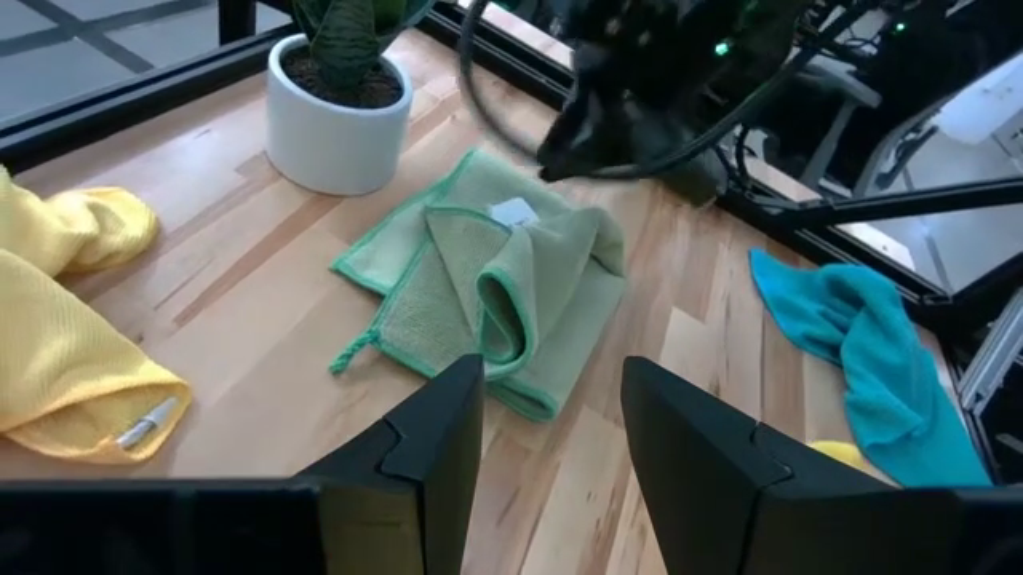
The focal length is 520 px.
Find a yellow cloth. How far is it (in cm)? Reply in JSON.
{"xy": [83, 384], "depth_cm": 21.9}
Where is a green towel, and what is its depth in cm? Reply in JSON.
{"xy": [473, 249], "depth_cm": 37.5}
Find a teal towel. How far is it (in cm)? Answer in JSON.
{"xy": [836, 302], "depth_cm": 49.4}
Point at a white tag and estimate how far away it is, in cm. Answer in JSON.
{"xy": [513, 213], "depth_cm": 40.2}
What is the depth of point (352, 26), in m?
0.308
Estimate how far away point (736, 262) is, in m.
0.526
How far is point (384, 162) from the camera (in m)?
0.382
